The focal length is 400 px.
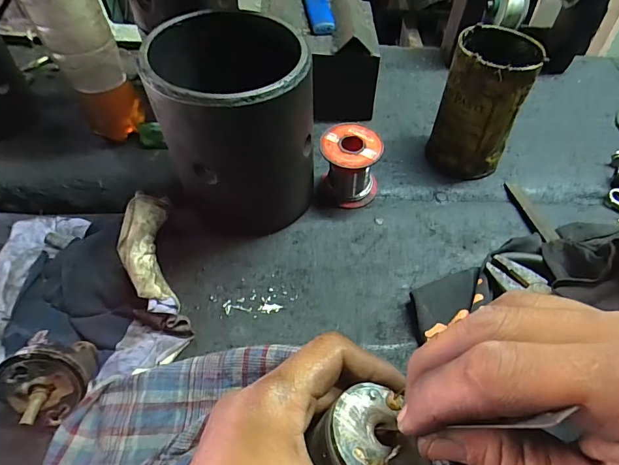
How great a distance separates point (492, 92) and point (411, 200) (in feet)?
0.37

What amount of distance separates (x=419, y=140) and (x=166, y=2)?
0.26 meters

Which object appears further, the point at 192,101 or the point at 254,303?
the point at 254,303

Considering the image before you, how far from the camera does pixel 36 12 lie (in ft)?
1.11

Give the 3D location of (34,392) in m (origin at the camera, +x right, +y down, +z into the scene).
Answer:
(-0.162, 0.097, 0.253)

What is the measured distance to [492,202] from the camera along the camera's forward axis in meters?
0.38

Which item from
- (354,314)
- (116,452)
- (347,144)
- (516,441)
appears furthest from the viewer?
(347,144)

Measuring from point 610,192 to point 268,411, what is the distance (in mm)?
407

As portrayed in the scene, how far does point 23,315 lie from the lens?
1.017 feet

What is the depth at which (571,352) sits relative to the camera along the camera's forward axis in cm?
10.3

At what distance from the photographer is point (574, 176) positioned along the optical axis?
395mm

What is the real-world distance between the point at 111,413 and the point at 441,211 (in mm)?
301

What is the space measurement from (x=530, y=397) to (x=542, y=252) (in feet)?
0.79

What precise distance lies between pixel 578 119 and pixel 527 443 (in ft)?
1.57

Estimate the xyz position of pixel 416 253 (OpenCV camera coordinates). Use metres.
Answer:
(0.094, 0.018, 0.335)

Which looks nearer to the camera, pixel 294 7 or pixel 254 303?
pixel 254 303

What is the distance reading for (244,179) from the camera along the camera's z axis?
0.30 meters

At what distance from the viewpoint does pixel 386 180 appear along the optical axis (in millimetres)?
391

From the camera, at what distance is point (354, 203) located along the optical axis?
1.223 feet

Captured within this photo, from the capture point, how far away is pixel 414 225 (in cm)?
35.5

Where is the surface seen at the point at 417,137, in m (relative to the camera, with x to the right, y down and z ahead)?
(0.123, -0.104, 0.442)

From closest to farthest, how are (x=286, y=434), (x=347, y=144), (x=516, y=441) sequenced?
(x=516, y=441)
(x=286, y=434)
(x=347, y=144)

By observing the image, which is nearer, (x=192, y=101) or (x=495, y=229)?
(x=192, y=101)
